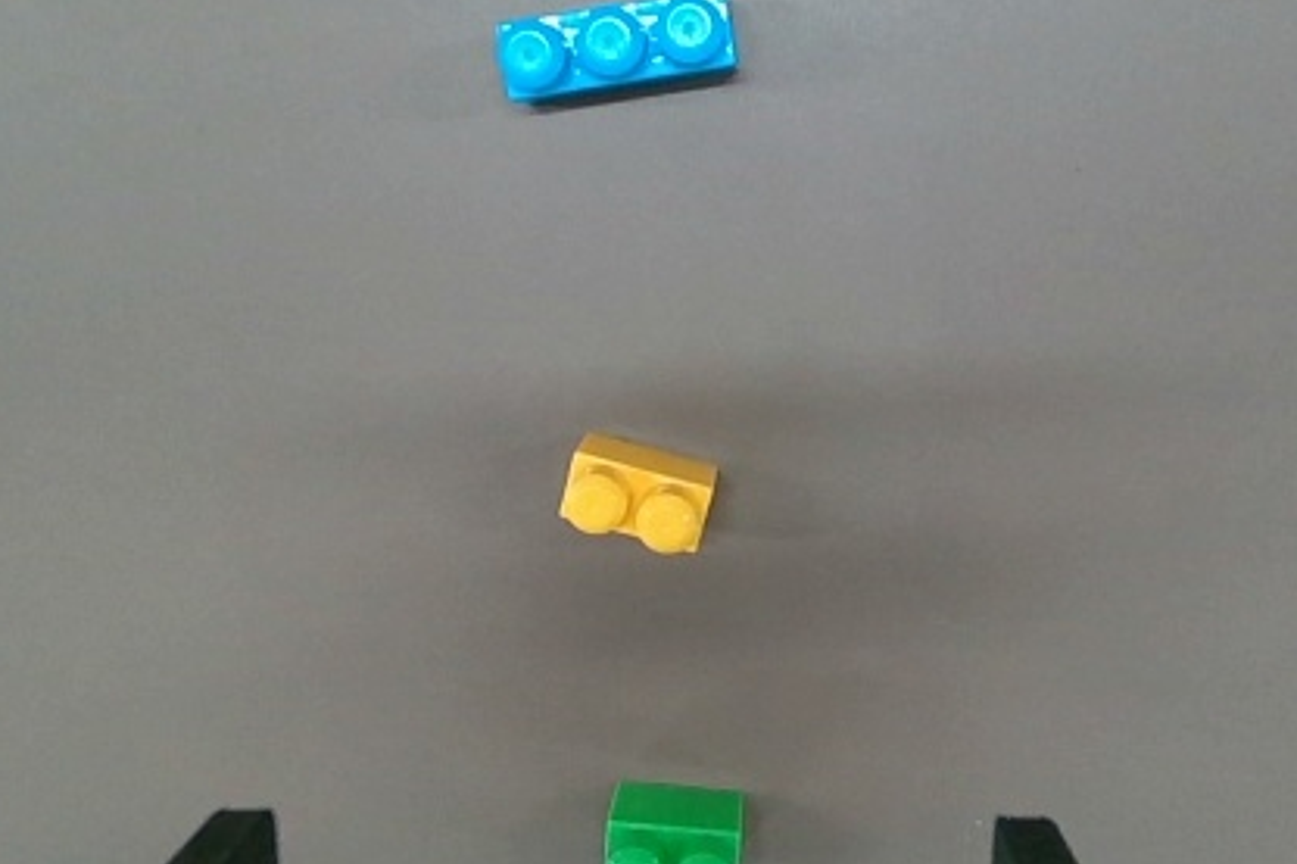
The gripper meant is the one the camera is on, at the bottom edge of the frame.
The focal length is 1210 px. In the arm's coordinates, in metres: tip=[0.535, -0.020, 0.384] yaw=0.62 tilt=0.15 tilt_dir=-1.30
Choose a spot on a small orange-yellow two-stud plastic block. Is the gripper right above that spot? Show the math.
Small orange-yellow two-stud plastic block: at (628, 488)
Going straight down, the gripper lands at: (739, 325)
Gap right in the image ≈ -0.047 m
Gap up in the image ≈ -0.062 m
Image right, in the arm's axes = (cos(yaw), sin(yaw)) = (cos(0.62), sin(0.62)) = (0.814, 0.581)
Image up, in the arm's axes = (-sin(yaw), cos(yaw)) = (-0.581, 0.814)
Move = gap right · image right + gap up · image up = -0.047 · (0.814, 0.581) + (-0.062) · (-0.581, 0.814) = (-0.002, -0.078) m
New position = tip + move = (0.535, -0.020) + (-0.002, -0.078) = (0.533, -0.098) m
Length of the move = √((-0.002)² + (-0.078)²) = 0.078 m
Lined up (within 0.02 m)? 0.078 ≥ 0.02, so no
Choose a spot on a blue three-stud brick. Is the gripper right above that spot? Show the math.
Blue three-stud brick: at (656, 42)
Going straight down, the gripper lands at: (739, 325)
Gap right in the image ≈ -0.030 m
Gap up in the image ≈ 0.121 m
Image right, in the arm's axes = (cos(yaw), sin(yaw)) = (cos(0.62), sin(0.62)) = (0.814, 0.581)
Image up, in the arm's axes = (-sin(yaw), cos(yaw)) = (-0.581, 0.814)
Move = gap right · image right + gap up · image up = -0.030 · (0.814, 0.581) + 0.121 · (-0.581, 0.814) = (-0.095, 0.081) m
New position = tip + move = (0.535, -0.020) + (-0.095, 0.081) = (0.440, 0.061) m
Length of the move = √((-0.095)² + 0.081²) = 0.125 m
Lined up (within 0.02 m)? 0.125 ≥ 0.02, so no
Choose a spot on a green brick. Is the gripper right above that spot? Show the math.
Green brick: at (668, 837)
Going straight down, the gripper lands at: (739, 325)
Gap right in the image ≈ -0.035 m
Gap up in the image ≈ -0.233 m
Image right, in the arm's axes = (cos(yaw), sin(yaw)) = (cos(0.62), sin(0.62)) = (0.814, 0.581)
Image up, in the arm's axes = (-sin(yaw), cos(yaw)) = (-0.581, 0.814)
Move = gap right · image right + gap up · image up = -0.035 · (0.814, 0.581) + (-0.233) · (-0.581, 0.814) = (0.107, -0.210) m
New position = tip + move = (0.535, -0.020) + (0.107, -0.210) = (0.642, -0.230) m
Length of the move = √(0.107² + (-0.210)²) = 0.236 m
Lined up (within 0.02 m)? 0.236 ≥ 0.02, so no
